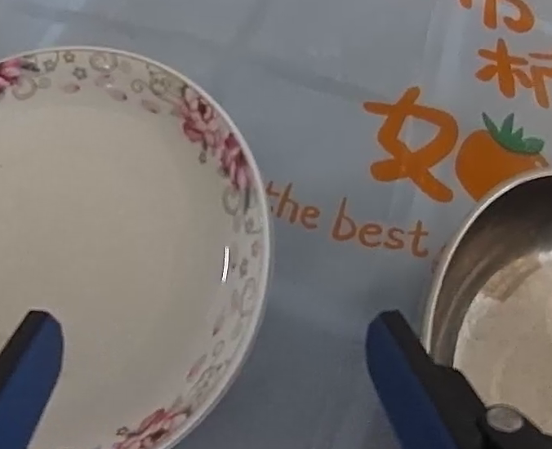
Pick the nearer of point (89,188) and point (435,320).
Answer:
point (435,320)
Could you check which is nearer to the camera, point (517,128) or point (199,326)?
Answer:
point (199,326)
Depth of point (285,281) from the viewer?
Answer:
0.194 m
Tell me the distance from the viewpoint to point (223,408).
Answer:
0.173 m
